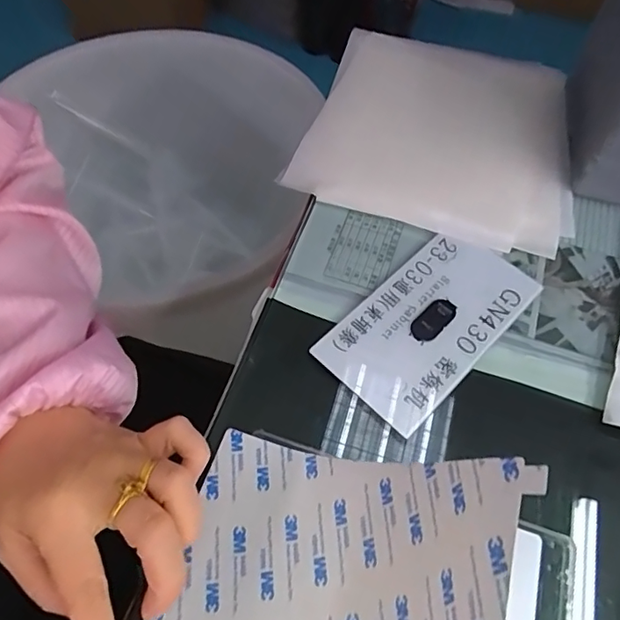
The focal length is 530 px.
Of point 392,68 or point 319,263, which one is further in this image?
point 392,68

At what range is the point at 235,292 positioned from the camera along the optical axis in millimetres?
589

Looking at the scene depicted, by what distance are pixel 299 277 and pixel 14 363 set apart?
7.10 inches

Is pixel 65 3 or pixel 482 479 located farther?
pixel 65 3

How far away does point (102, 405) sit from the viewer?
0.31m

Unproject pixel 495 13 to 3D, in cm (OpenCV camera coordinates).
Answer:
(64.9, -103.6, 183.4)

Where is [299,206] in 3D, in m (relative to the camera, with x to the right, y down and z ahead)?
(-0.017, -0.173, 0.880)

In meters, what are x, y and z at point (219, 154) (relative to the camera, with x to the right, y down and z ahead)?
(-0.157, -0.270, 0.908)

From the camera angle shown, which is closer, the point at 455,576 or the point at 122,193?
the point at 455,576

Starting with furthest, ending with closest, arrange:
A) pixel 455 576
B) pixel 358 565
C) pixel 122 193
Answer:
pixel 122 193 > pixel 358 565 > pixel 455 576

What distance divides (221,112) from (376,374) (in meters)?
0.69

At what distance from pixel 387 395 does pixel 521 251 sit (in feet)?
0.50

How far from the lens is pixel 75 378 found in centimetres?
28.1

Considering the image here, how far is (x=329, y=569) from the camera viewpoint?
249mm

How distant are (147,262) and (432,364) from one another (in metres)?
0.68

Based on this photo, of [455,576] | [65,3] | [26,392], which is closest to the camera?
[455,576]

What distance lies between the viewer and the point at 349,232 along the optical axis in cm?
38.5

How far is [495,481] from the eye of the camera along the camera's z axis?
20.3cm

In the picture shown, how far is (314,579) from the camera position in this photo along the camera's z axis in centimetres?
25.0

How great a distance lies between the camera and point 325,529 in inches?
10.30

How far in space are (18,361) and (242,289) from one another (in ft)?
1.03

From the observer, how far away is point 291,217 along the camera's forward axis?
35.07 inches

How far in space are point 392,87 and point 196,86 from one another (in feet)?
1.67
